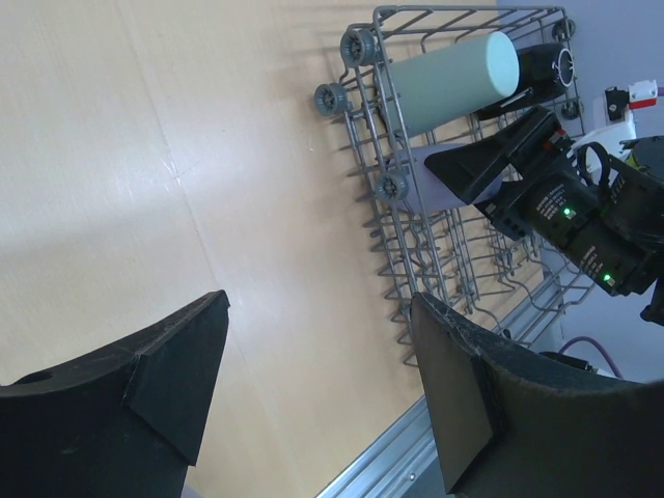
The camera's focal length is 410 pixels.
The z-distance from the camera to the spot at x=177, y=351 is 106 millimeters.
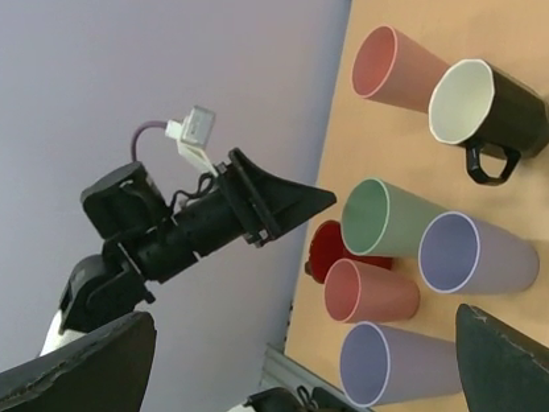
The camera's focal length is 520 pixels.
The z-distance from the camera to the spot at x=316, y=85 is 964 millimeters.
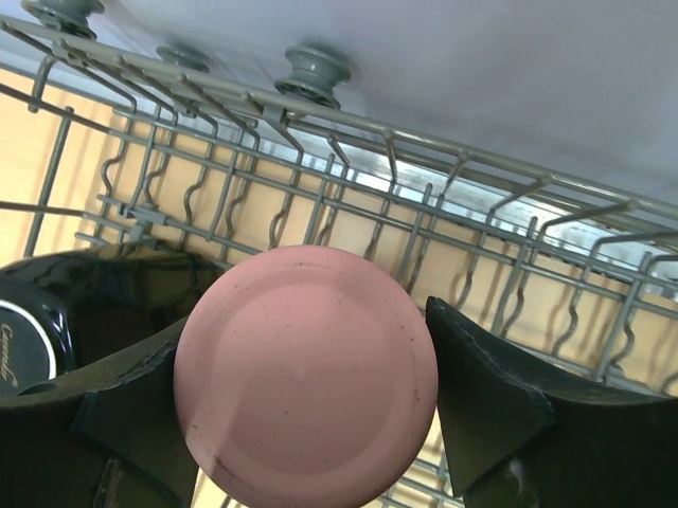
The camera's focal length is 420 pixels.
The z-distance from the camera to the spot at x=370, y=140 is 197 millimeters.
